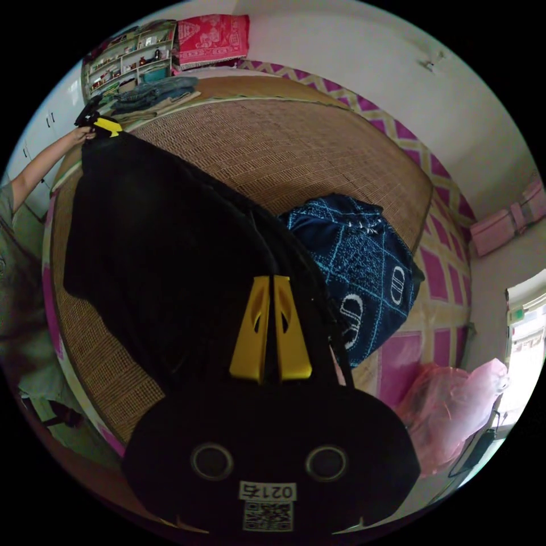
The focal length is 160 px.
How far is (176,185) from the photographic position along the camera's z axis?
312 mm

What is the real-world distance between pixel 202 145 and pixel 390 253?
2.160ft

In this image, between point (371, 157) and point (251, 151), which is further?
point (371, 157)

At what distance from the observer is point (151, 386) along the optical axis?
19.4cm

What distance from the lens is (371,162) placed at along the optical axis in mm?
611

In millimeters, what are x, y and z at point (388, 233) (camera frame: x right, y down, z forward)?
(336, -125, 389)

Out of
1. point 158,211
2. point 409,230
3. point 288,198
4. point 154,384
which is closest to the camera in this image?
point 154,384

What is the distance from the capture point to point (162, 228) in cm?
27.7

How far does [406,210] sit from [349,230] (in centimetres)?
53.3

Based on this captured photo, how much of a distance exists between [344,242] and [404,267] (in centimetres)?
23.2

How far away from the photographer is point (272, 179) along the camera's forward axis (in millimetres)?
398

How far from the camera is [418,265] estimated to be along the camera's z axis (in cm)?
46.1

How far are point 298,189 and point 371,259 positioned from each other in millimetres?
267

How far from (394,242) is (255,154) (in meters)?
0.50

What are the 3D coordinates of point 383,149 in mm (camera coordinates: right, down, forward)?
(775, -895, 763)

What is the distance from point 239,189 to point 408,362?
2.248 feet

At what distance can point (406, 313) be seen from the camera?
0.33m

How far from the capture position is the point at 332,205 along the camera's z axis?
0.34m

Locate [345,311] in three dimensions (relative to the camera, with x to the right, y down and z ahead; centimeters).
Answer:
(13.2, 6.4, 27.5)

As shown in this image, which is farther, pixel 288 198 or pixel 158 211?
pixel 288 198

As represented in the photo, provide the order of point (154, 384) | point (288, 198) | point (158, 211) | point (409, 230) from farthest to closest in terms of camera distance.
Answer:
1. point (409, 230)
2. point (288, 198)
3. point (158, 211)
4. point (154, 384)

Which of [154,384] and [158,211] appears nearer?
[154,384]

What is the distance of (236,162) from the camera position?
393mm
